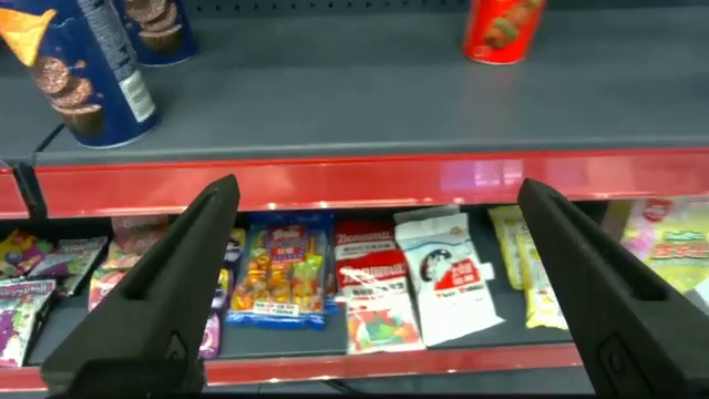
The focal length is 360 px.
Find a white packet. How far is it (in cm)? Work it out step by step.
Position in the image: (456, 305)
Endpoints: (430, 220), (464, 334)
Apparent span = √((464 − 430)² + (334 − 220)²) = 119 px
Real span ≈ 20.0 cm
Distance from the camera = focal length × real span / apparent span = 360 × 20.0 / 119 = 60.5 cm
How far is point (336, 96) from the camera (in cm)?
33.1
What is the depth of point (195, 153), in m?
0.274
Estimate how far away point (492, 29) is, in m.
0.353
